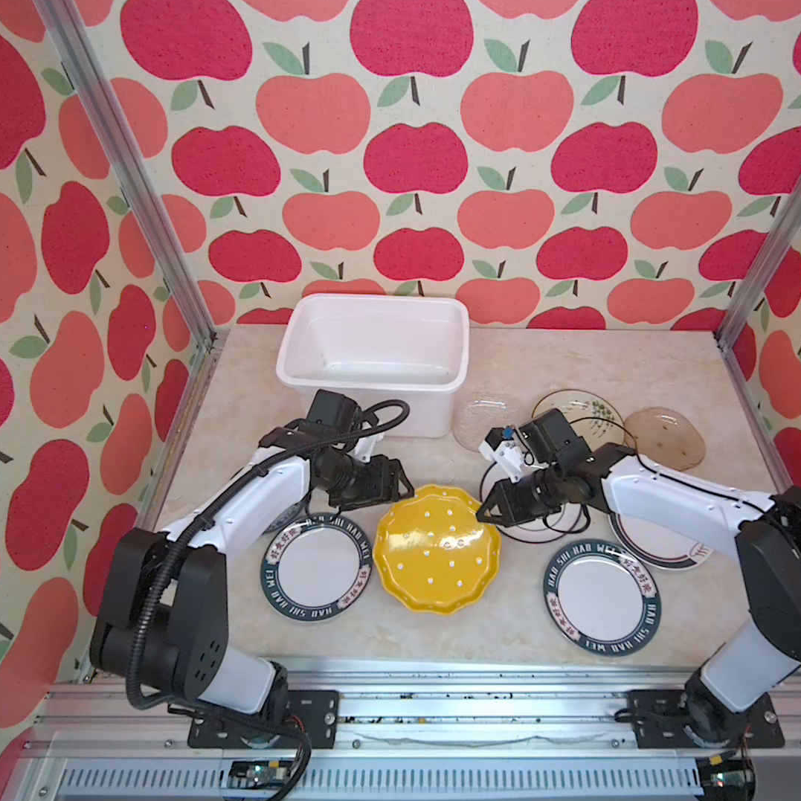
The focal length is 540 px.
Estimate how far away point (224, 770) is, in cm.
72.5
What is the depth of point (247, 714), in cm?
62.3
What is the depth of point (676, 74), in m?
0.875
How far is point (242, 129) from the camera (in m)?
0.923
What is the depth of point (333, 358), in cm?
116.3
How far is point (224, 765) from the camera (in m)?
0.728
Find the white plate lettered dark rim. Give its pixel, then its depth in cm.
(601, 593), 86.0 cm
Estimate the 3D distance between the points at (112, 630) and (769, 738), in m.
0.822
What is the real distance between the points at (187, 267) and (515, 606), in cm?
91.4
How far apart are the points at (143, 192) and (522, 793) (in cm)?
112.2
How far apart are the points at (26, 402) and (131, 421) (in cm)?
20.7
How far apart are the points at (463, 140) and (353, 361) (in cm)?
49.1
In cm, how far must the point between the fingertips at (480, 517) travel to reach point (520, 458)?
12.5
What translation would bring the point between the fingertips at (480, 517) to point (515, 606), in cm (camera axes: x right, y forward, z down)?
5.4, -1.5, 13.7
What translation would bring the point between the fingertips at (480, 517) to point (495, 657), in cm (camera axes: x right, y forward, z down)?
1.8, -6.3, 19.3
